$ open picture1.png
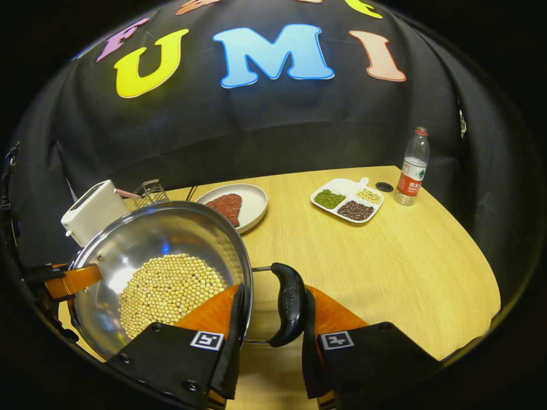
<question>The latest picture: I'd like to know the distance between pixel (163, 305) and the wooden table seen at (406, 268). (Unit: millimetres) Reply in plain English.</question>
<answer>roughly 384 mm</answer>
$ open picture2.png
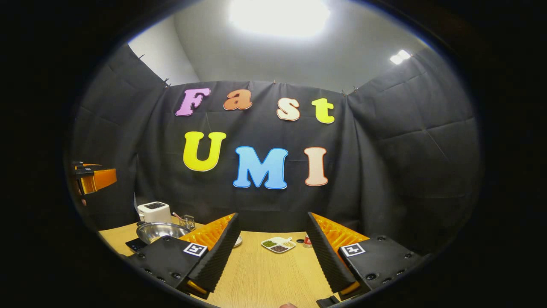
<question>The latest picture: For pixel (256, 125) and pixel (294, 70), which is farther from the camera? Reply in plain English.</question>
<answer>Pixel (294, 70) is the farther one.</answer>
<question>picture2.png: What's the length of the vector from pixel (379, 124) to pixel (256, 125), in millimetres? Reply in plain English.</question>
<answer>Estimated: 875 mm.</answer>
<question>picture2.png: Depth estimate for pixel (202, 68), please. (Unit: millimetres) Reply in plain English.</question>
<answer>1878 mm from the camera.</answer>
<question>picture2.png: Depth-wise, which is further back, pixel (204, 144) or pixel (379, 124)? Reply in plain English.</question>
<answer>Pixel (204, 144) lies farther out.</answer>
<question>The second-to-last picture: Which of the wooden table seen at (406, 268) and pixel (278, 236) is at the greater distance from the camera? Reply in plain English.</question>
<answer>It's pixel (278, 236).</answer>
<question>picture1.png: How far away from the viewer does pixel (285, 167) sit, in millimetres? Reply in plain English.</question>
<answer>Roughly 628 mm.</answer>
